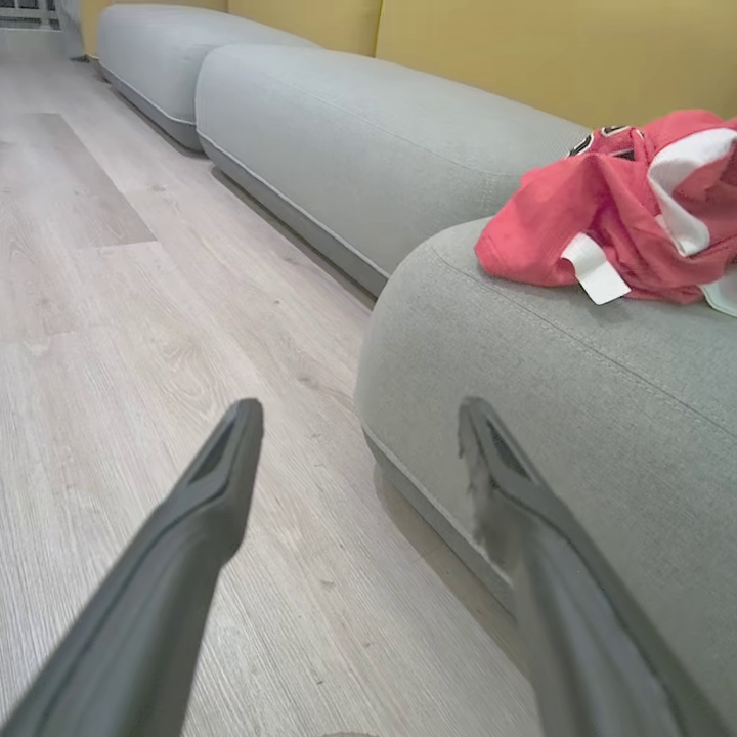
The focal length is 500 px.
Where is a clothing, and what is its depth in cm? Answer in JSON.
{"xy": [642, 206], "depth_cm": 36.4}
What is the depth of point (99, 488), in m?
0.604
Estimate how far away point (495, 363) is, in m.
0.418
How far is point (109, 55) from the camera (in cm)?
215.1
